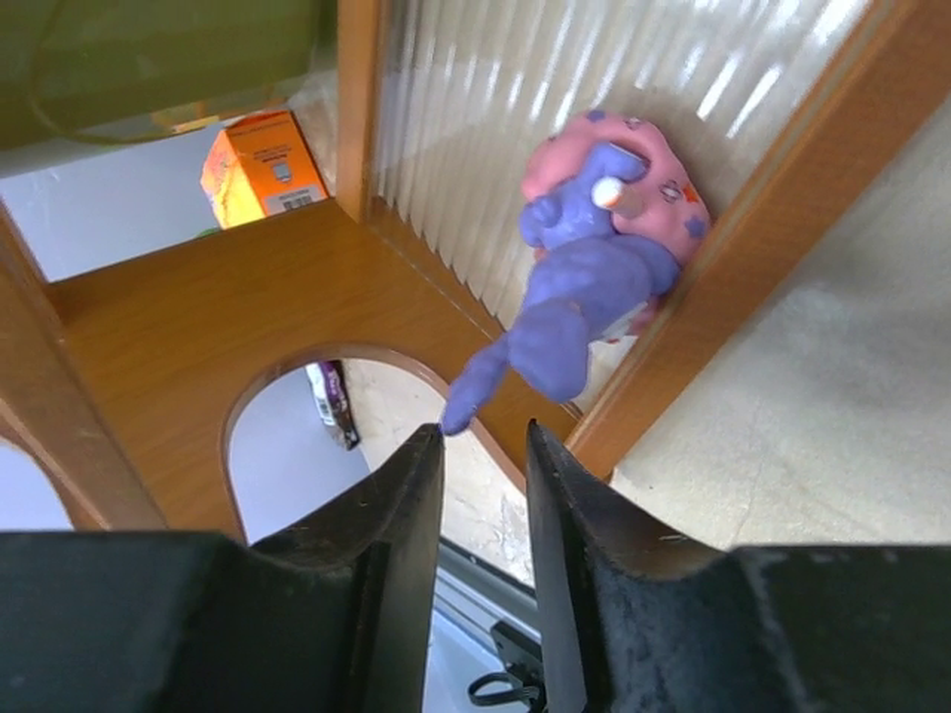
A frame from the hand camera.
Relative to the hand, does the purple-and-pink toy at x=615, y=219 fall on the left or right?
right

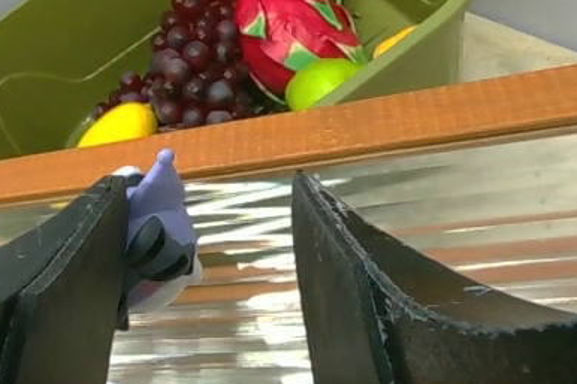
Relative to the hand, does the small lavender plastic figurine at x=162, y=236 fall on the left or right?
left

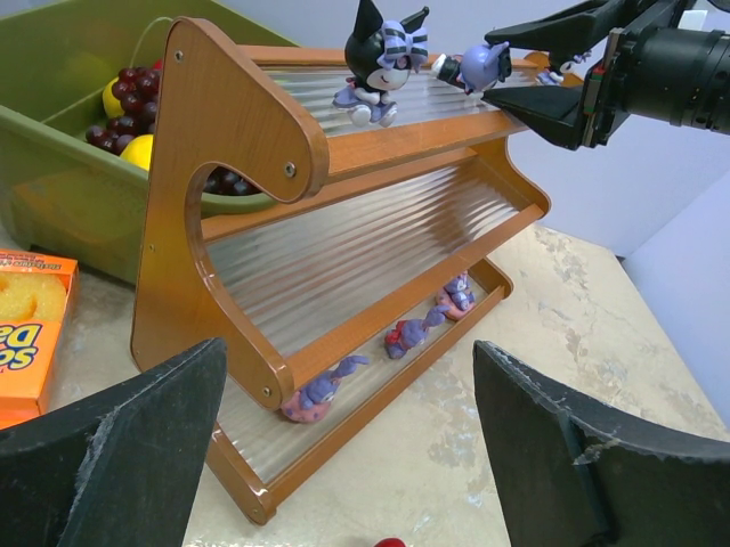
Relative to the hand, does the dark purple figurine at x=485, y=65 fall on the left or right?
right

